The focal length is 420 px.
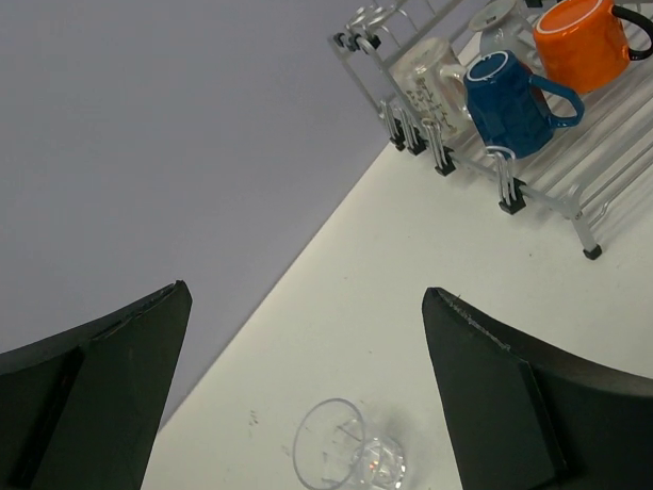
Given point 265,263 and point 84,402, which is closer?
point 84,402

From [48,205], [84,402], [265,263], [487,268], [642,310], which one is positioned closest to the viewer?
[84,402]

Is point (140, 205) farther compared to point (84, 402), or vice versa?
point (140, 205)

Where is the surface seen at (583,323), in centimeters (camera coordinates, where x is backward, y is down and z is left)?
(-39.9, 7.5, -24.6)

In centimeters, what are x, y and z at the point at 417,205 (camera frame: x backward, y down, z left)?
(-65.1, -6.2, -14.1)

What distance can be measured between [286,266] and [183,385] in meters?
0.271

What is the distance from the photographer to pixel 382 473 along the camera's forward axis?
0.431 metres

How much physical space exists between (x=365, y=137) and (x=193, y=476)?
62.8cm

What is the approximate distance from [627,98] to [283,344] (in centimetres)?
57.4

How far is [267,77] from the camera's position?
0.654 metres

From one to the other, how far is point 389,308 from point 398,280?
4.4 cm

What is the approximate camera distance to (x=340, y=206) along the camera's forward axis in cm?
78.2

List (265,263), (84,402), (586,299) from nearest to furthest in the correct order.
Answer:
(84,402)
(586,299)
(265,263)

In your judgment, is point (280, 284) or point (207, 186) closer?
point (207, 186)

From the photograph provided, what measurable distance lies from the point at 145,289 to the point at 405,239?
404 mm

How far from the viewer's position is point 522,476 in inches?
3.09

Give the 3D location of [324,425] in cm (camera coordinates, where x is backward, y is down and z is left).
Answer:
(-50.4, 21.9, 0.3)

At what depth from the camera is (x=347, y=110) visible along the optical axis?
2.449 feet

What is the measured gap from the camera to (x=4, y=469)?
0.066m

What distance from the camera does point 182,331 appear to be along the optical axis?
0.474 ft

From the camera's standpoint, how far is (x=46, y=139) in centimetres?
52.1

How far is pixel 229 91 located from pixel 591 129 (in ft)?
1.647

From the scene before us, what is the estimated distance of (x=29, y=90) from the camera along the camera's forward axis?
0.497 m
